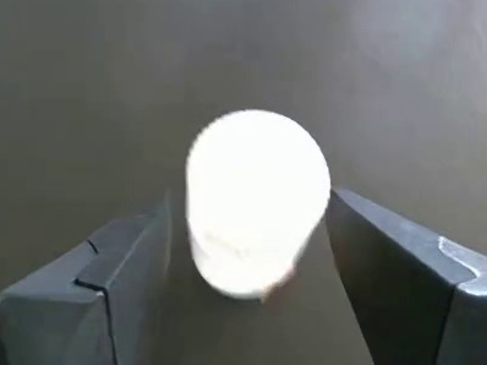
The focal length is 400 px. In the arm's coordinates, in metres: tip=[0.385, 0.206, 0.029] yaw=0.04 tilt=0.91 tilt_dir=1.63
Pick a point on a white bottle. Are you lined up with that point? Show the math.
White bottle: pixel (257, 200)
Going straight down, the gripper lands at: (258, 210)
Gap right in the picture ≈ -0.001 m
Gap up in the picture ≈ -0.007 m (as if seen from straight overhead; perspective puts the point's pixel above the landing spot)
Picture right, in the arm's axes = (cos(yaw), sin(yaw)) = (cos(0.04), sin(0.04)) = (0.999, 0.040)
Picture up, in the arm's axes = (-sin(yaw), cos(yaw)) = (-0.040, 0.999)
Move = gap right × picture right + gap up × picture up = -0.001 × (0.999, 0.040) + (-0.007) × (-0.040, 0.999) = (-0.001, -0.007) m
Target = tip + move = (0.385, 0.206) + (-0.001, -0.007) = (0.384, 0.199) m
Distance to move = √((-0.001)² + (-0.007)²) = 0.007 m
Lined up (within 0.02 m)? 0.007 < 0.02, so yes
